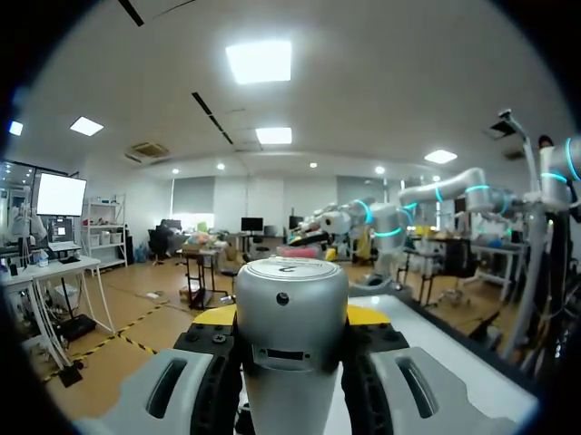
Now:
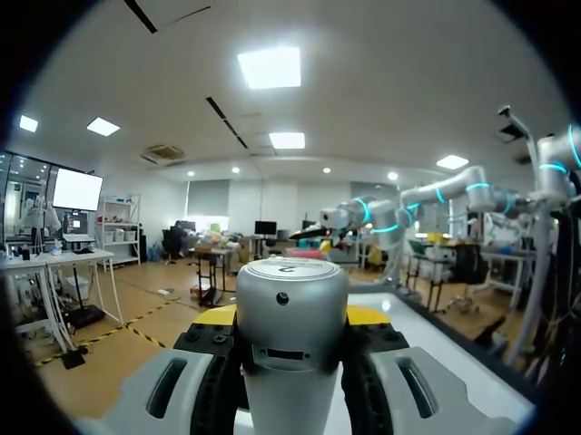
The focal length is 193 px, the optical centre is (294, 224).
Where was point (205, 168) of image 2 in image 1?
[190, 165]
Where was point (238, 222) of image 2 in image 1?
[224, 219]
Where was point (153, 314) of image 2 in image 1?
[144, 319]
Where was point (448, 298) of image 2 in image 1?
[438, 291]
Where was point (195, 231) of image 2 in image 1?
[181, 230]
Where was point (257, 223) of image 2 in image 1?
[243, 219]
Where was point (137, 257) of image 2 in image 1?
[124, 260]
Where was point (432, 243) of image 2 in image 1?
[420, 236]
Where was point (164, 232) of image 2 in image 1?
[150, 232]
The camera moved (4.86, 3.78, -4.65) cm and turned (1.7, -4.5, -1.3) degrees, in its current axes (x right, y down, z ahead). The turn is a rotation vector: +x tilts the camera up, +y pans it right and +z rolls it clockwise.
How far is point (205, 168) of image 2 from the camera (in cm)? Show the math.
In image 1: (190, 165)
Lens distortion: too large to triangulate
Depth ≈ 433.6 cm
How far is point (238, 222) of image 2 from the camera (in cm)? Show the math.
In image 1: (224, 219)
Lens distortion: small
With the camera's turn undone = (224, 219) rotated by (-1.7, 4.5, 1.3) degrees = (241, 223)
Disparity in x = 241 - 238 = 3 px, too small to triangulate
Depth ≈ 488.4 cm
